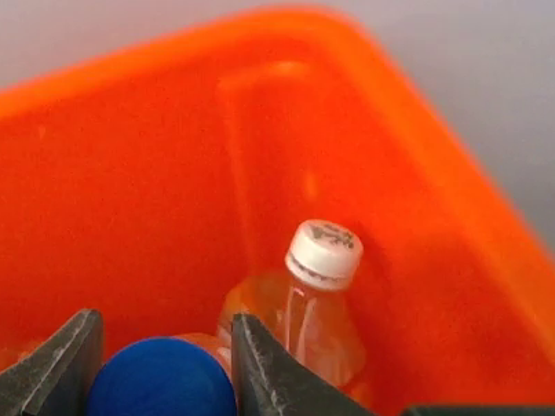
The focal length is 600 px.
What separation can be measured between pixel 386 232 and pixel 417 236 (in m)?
0.029

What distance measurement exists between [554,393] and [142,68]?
205 millimetres

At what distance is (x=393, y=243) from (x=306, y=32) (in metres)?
0.100

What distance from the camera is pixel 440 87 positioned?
40.2 centimetres

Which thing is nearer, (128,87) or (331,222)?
(128,87)

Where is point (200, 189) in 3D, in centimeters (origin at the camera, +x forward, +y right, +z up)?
(32.9, -4.3, 1.0)

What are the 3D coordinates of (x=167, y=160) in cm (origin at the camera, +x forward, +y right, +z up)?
(30.7, -5.8, 2.4)

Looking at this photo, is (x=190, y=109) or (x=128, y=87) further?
(x=190, y=109)

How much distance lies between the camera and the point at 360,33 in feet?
0.869

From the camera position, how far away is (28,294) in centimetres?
33.4

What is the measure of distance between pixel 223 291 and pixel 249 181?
9.3 centimetres

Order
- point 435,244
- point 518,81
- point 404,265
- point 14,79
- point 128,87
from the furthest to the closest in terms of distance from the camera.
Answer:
point 518,81, point 14,79, point 128,87, point 404,265, point 435,244

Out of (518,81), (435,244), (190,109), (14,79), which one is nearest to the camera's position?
(435,244)

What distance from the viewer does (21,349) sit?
1.183ft

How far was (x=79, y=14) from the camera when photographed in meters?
0.324

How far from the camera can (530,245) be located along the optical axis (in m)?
0.190

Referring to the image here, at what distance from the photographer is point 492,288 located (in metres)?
0.188

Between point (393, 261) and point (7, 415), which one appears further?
point (393, 261)

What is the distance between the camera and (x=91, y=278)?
34.5 cm

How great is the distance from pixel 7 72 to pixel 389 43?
0.742 feet

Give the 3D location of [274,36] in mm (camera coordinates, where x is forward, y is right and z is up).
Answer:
(276, -2, 77)

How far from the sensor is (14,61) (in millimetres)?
338

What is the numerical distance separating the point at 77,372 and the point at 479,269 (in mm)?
132
